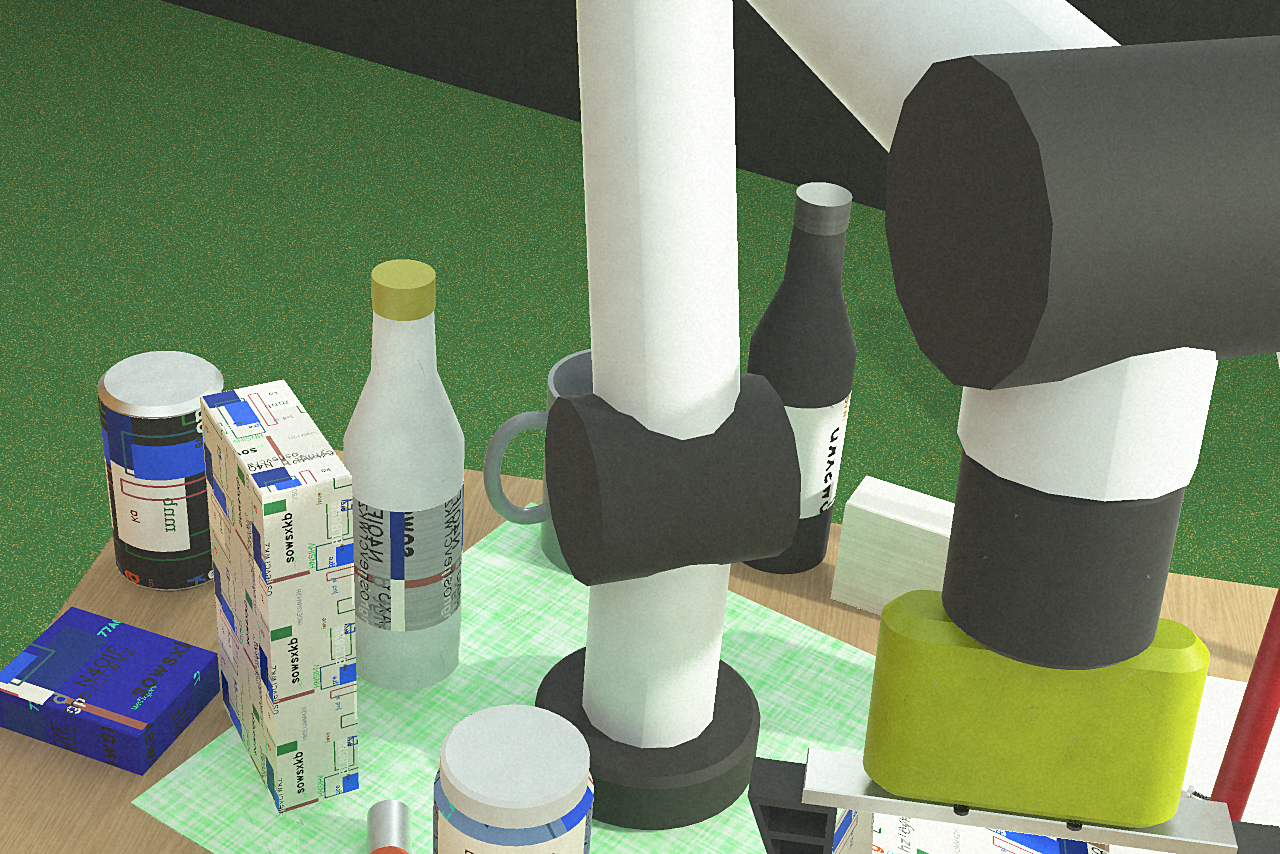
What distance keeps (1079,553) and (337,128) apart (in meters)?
3.436

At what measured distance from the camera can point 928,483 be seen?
2.771m

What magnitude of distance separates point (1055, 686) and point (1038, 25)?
0.188 meters

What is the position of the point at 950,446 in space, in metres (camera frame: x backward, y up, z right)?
(-2.866, -0.031, 0.500)

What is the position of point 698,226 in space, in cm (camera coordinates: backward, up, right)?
(-75.5, 8.5, 2.5)

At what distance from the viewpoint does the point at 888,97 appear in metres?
0.512

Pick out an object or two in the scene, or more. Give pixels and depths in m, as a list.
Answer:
- can [158,467]: 0.944 m

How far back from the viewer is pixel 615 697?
85.0 centimetres

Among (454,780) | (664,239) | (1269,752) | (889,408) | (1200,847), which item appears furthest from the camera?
(889,408)

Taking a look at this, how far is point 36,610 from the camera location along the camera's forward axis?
2366 mm

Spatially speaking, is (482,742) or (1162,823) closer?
(1162,823)

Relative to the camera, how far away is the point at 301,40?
4175 mm

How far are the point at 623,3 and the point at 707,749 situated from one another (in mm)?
358

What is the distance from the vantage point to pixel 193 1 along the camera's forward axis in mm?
4290

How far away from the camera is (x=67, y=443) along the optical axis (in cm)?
270.2

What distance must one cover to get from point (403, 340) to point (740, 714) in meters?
0.249

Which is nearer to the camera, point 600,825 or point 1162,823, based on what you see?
point 1162,823

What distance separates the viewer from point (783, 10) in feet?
1.877
